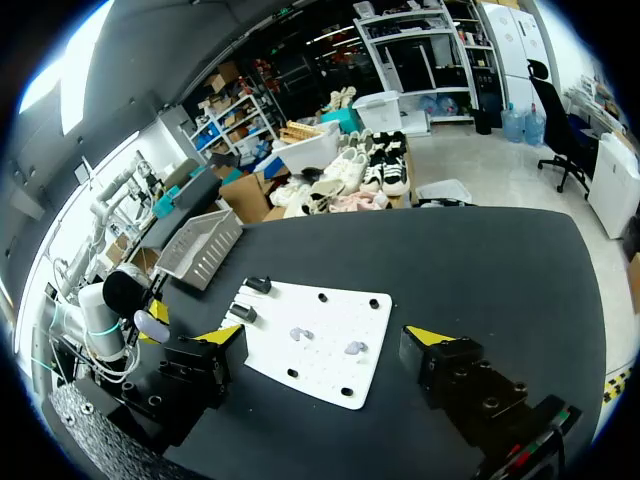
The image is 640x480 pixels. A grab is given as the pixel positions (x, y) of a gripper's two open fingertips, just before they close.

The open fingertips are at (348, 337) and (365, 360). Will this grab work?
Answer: Yes

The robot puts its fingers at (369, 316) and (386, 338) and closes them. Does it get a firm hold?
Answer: No

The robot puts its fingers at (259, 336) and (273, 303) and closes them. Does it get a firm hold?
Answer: No

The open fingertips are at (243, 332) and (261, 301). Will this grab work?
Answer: Yes

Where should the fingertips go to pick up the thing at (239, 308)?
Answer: [[236, 329], [249, 299]]

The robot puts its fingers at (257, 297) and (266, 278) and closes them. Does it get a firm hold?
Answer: Yes

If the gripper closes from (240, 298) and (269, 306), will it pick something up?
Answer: No

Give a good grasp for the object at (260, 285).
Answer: [[253, 297], [263, 277]]

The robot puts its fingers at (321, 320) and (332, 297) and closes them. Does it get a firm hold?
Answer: No

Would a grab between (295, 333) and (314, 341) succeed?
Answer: Yes

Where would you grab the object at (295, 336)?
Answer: [[298, 349], [310, 325]]

